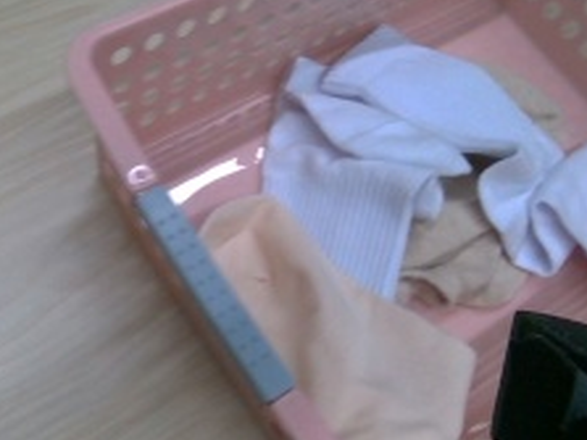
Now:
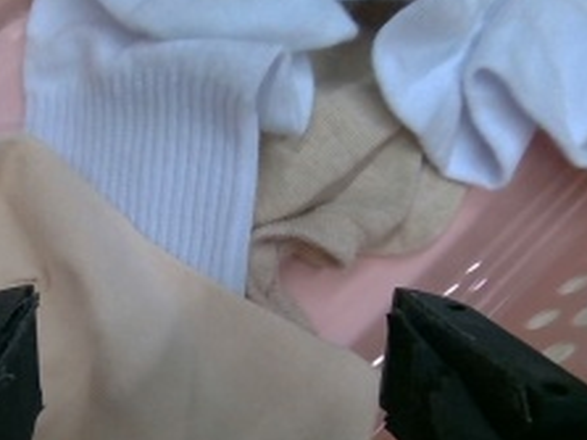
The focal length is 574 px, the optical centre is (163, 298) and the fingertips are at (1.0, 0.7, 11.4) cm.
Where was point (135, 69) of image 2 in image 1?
[341, 172]
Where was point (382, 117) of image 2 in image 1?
[480, 220]
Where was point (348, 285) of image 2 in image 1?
[449, 319]
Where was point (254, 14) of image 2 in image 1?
[417, 152]
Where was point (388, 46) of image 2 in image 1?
[487, 181]
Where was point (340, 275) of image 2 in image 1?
[446, 311]
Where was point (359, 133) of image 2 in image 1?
[466, 227]
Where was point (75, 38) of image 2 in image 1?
[300, 150]
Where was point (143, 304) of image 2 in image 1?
[336, 297]
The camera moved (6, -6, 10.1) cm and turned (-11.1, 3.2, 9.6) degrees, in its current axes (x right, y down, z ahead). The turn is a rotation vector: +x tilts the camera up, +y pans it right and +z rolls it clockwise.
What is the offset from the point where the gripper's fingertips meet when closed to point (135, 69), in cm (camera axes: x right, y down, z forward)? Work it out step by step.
Same point in image 1: (341, 172)
Lens distortion: small
With the camera's turn undone = (341, 172) rotated by (11.1, -3.2, -9.6) degrees = (283, 24)
Parallax in x = 283 - 135 = 148 px
Pixels from centre = 283 - 163 = 120 px
Depth = (focal length × move right - pixels from centre × move ahead) / parallax = (574 × 6 - 120 × 10.1) / 148 = (3444 - 1212) / 148 = 2232 / 148 = 15.1 cm
Right of the camera = (x - centre x) × depth / focal length = (135 - 163) × 15.1 / 574 = -0.7 cm
Down from the camera = (y - centre y) × depth / focal length = (69 - 298) × 15.1 / 574 = -6.0 cm
From the fingertips = (right, down, depth) - fingertips = (-0.7, -6.0, 15.1) - (1.0, 0.7, 11.4) = (-1.7, -6.7, 3.7) cm
Between the fingers? no
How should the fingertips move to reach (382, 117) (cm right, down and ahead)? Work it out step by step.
Same point in image 1: (480, 220)
Lens distortion: small
With the camera's turn undone = (480, 220) rotated by (11.1, -3.2, -9.6) degrees = (428, 55)
Parallax in y = 55 - 117 = -62 px
Pixels from centre = 55 - 298 = -243 px
Depth = (focal length × move down - pixels from centre × move ahead) / parallax = (574 × (-6) - (-243) × 10.1) / (-62) = (-3444 - (-2454.3)) / (-62) = -989.7 / (-62) = 16.0 cm
Right of the camera = (x - centre x) × depth / focal length = (382 - 163) × 16.0 / 574 = 6.1 cm
Down from the camera = (y - centre y) × depth / focal length = (117 - 298) × 16.0 / 574 = -5.0 cm
From the fingertips = (right, down, depth) - fingertips = (6.1, -5.0, 16.0) - (1.0, 0.7, 11.4) = (5.1, -5.7, 4.6) cm
Between the fingers? no
